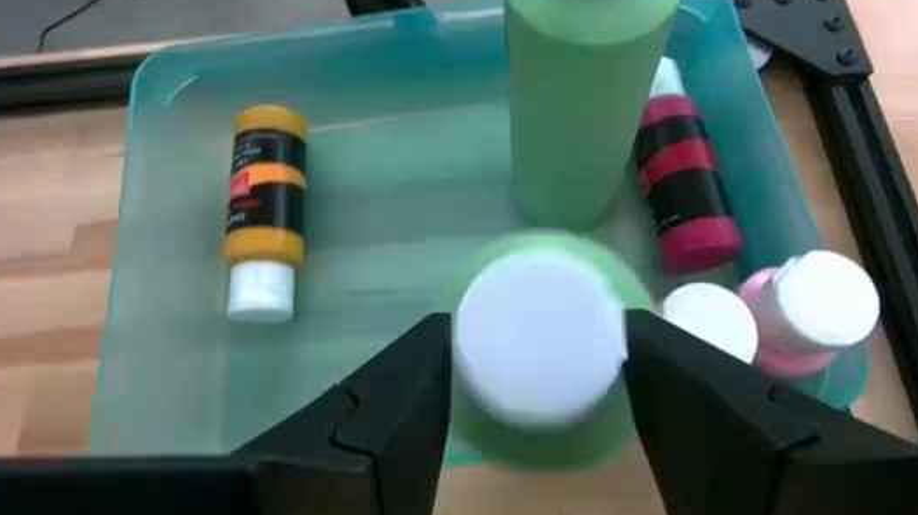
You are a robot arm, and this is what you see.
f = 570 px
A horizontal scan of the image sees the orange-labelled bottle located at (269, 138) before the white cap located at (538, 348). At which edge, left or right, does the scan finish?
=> right
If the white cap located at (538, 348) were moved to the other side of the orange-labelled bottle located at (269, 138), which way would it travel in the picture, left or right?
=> left
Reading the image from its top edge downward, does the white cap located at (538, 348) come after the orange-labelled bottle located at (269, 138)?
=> yes
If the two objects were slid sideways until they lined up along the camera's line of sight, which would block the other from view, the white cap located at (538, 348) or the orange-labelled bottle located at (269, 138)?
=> the white cap
